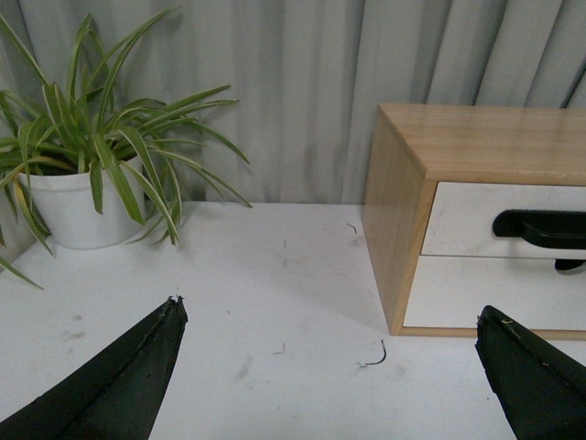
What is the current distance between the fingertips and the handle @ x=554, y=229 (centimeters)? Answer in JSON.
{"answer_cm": 31.3}
